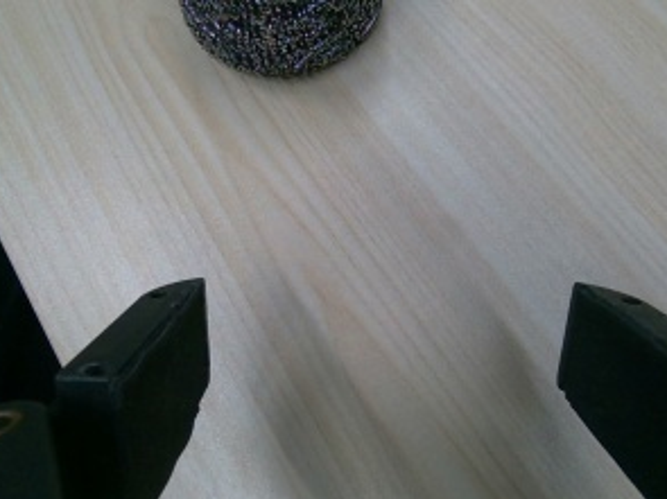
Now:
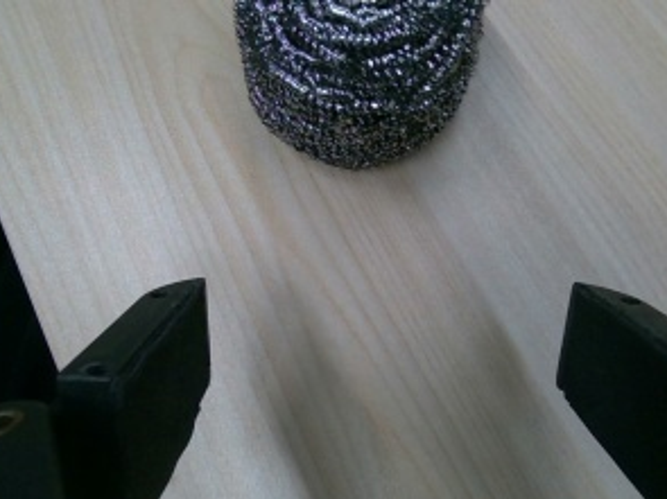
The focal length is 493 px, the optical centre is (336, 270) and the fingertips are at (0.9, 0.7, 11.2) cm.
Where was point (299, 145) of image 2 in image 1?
[235, 59]
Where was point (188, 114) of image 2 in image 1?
[135, 52]
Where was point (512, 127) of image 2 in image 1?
[433, 29]
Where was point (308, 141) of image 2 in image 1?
[240, 48]
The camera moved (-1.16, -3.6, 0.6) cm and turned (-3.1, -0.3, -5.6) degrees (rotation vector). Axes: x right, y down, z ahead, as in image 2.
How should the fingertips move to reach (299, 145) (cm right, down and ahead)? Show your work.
In image 1: (235, 59)
Lens distortion: small
Corrected for the turn = (235, 59) rotated by (3.1, 0.3, 5.6) degrees = (258, 18)
Disparity in y = 18 − 145 = -127 px
Pixels from centre = 18 − 270 = -252 px
Depth = (focal length × move down − pixels from centre × move ahead) / disparity = (493 × (-3.6) − (-252) × 0.6) / (-127) = (-1774.8 − (-151.2)) / (-127) = -1623.6 / (-127) = 12.8 cm
Right of the camera = (x − centre x) × depth / focal length = (299 − 336) × 12.8 / 493 = -1.0 cm
Down from the camera = (y − centre y) × depth / focal length = (145 − 270) × 12.8 / 493 = -3.2 cm
Offset = (right, down, depth) − fingertips = (-1.0, -3.2, 12.8) − (0.9, 0.7, 11.2) = (-1.9, -3.9, 1.6) cm
Would closing now pinch that exact spot? no
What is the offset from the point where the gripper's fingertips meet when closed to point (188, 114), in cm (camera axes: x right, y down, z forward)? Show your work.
In image 1: (135, 52)
Lens distortion: small
Corrected for the turn = (135, 52) rotated by (3.1, 0.3, 5.6) degrees = (157, 1)
Disparity in y = 1 − 114 = -113 px
Pixels from centre = 1 − 270 = -269 px
Depth = (focal length × move down − pixels from centre × move ahead) / disparity = (493 × (-3.6) − (-269) × 0.6) / (-113) = (-1774.8 − (-161.4)) / (-113) = -1613.4 / (-113) = 14.3 cm
Right of the camera = (x − centre x) × depth / focal length = (188 − 336) × 14.3 / 493 = -4.3 cm
Down from the camera = (y − centre y) × depth / focal length = (114 − 270) × 14.3 / 493 = -4.5 cm
Offset = (right, down, depth) − fingertips = (-4.3, -4.5, 14.3) − (0.9, 0.7, 11.2) = (-5.2, -5.2, 3.1) cm
Would closing now pinch that exact spot? no
